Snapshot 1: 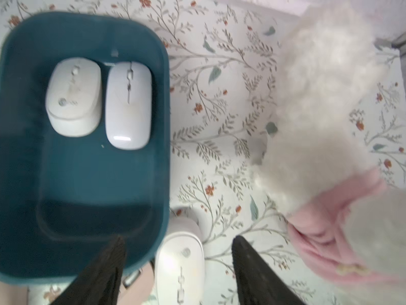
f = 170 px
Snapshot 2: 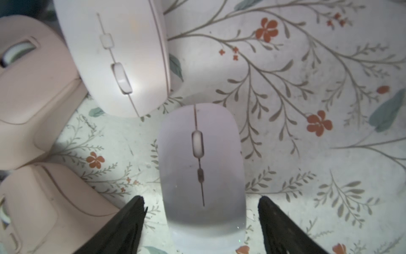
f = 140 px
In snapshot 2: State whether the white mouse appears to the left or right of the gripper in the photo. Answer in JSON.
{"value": "left"}
